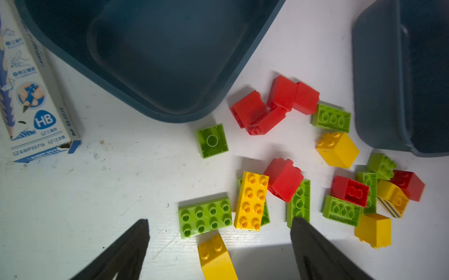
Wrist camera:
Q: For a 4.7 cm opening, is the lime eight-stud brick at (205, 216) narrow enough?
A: Yes.
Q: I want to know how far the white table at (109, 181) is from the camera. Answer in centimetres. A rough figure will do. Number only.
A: 17
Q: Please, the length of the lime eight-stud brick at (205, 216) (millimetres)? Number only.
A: 63
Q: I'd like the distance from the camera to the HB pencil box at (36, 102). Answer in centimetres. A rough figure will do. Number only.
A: 15
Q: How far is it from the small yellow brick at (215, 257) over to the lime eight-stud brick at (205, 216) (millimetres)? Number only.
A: 40
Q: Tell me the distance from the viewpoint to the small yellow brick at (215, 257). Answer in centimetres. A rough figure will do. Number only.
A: 17
